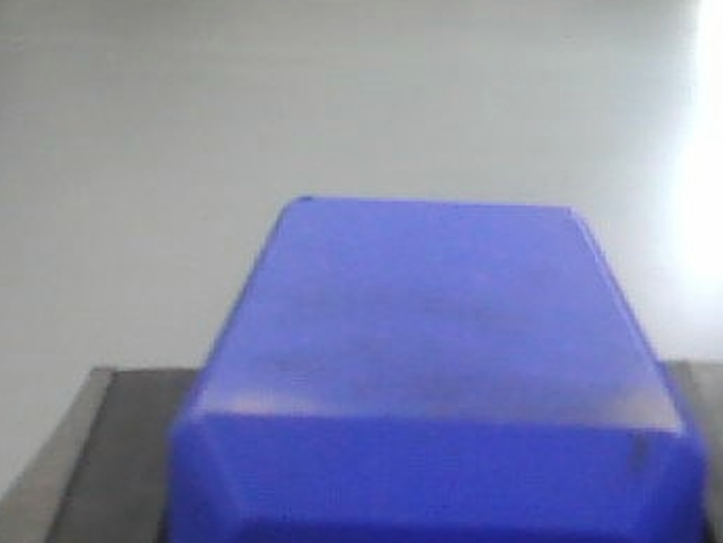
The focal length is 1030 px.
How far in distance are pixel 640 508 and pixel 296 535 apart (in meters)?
0.023

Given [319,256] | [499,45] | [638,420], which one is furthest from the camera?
[499,45]

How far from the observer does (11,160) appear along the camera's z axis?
2254 mm

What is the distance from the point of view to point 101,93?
2.514 metres

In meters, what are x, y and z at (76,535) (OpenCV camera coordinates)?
(-0.022, 0.020, 0.085)

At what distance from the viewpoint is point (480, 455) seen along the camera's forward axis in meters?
0.076

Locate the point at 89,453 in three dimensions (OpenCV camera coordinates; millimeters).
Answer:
(-23, 15, 93)

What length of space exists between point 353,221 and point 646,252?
1.837 meters

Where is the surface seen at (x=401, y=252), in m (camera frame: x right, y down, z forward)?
(0.004, -0.002, 0.104)

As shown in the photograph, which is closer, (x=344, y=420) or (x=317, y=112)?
(x=344, y=420)

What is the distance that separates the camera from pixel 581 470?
7.5 cm

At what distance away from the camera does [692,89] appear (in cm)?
242.0

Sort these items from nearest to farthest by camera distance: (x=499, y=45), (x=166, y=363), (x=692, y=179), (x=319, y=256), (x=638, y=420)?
1. (x=638, y=420)
2. (x=319, y=256)
3. (x=166, y=363)
4. (x=692, y=179)
5. (x=499, y=45)

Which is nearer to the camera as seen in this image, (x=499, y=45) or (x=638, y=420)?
(x=638, y=420)

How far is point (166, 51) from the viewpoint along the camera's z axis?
8.921 ft

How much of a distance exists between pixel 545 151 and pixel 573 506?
85.81 inches

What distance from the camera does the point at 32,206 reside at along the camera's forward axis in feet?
6.875

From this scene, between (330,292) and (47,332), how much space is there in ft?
5.723

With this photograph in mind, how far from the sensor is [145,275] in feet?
6.187

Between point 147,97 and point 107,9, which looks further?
point 107,9

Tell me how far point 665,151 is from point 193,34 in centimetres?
133.2

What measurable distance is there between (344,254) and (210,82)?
8.249ft

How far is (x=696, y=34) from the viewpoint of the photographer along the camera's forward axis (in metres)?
2.689
